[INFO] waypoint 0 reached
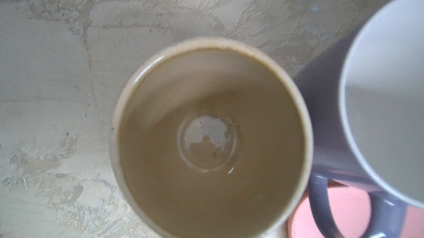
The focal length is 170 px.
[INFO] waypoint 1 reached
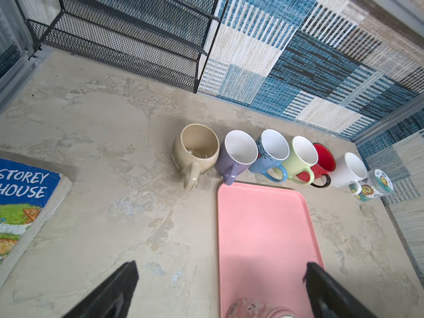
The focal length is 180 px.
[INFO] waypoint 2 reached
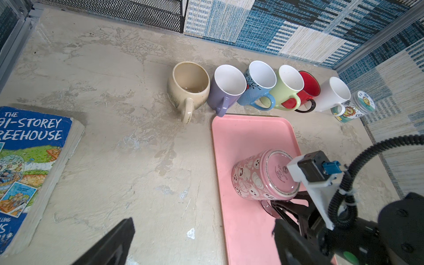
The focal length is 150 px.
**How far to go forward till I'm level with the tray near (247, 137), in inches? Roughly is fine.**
12 inches

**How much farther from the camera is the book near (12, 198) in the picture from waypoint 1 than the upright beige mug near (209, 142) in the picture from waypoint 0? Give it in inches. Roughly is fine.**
5 inches

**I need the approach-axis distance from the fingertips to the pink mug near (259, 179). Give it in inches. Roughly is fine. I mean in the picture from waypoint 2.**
5 inches

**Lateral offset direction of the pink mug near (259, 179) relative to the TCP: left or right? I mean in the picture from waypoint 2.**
right

